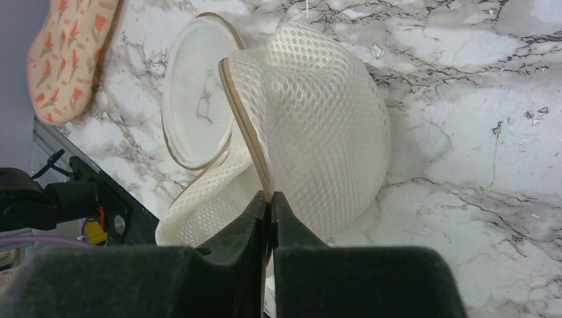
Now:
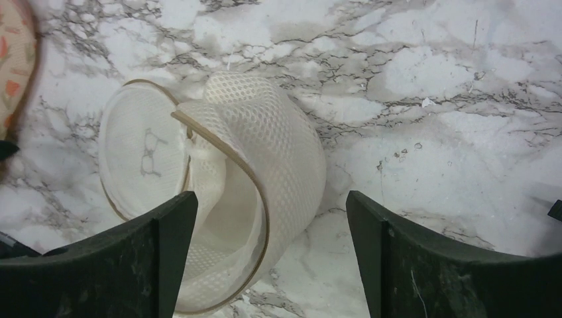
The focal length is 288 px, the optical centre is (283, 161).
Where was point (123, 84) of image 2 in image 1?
[194, 17]
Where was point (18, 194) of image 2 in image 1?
[103, 126]
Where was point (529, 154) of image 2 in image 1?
out of view
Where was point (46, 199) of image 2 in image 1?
[123, 133]
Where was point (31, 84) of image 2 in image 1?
[116, 20]
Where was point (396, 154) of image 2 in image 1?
[528, 114]
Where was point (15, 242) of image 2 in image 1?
[100, 170]
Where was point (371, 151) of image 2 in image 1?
[487, 107]
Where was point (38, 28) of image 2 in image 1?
out of view
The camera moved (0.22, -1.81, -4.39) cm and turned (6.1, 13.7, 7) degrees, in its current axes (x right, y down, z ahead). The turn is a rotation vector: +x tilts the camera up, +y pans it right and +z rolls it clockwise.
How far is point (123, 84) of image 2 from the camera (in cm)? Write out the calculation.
In image 1: (194, 17)
Lens distortion: small
Without the rotation = (194, 17) rotated by (-6.1, -13.7, -7) degrees = (100, 56)
Disparity in y = 56 − 84 = -28 px
Pixels from centre = 56 − 161 = -105 px
Depth = (focal length × move down − pixels from centre × move ahead) / disparity = (288 × (-1.81) − (-105) × (-4.39)) / (-28) = (-521.28 − 460.95) / (-28) = -982.23 / (-28) = 35.1 cm
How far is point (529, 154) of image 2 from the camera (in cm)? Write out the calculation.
In image 1: out of view, so can't triangulate
Depth by eye ≈ 22.1 cm
